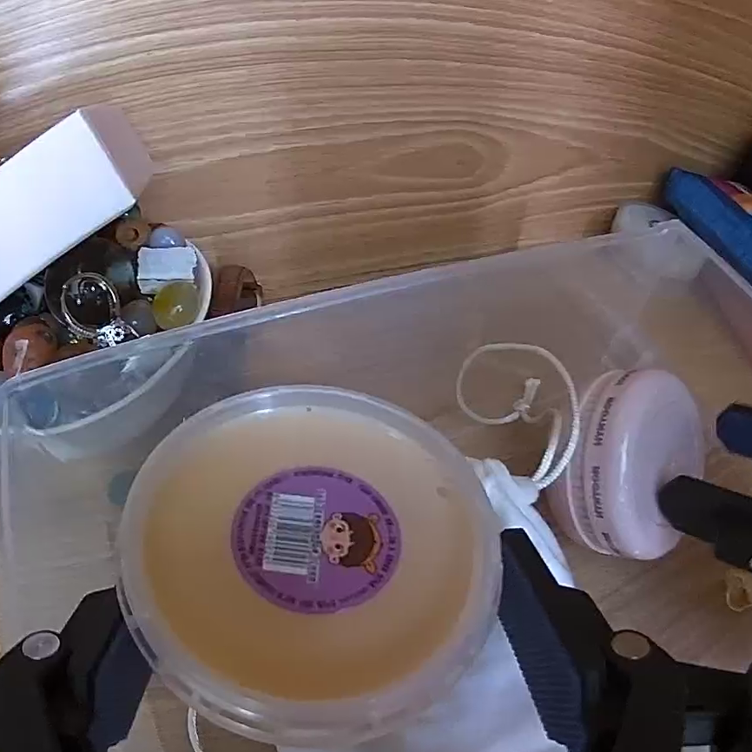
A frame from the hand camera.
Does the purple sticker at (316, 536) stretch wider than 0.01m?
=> Yep.
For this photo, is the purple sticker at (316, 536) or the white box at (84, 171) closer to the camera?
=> purple sticker
